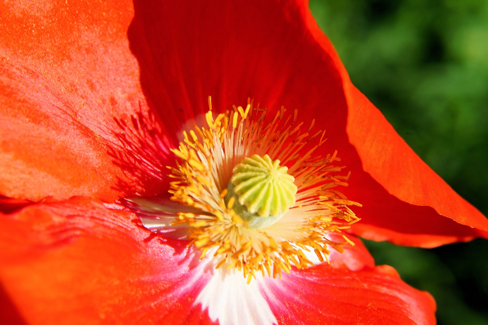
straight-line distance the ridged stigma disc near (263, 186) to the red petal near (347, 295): 3.1 cm
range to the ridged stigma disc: 14.0 cm
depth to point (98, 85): 14.6 cm
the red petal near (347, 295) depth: 15.3 cm
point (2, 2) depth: 13.5 cm
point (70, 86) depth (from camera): 14.3 cm
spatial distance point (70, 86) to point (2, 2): 1.9 cm
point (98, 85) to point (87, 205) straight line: 2.4 cm
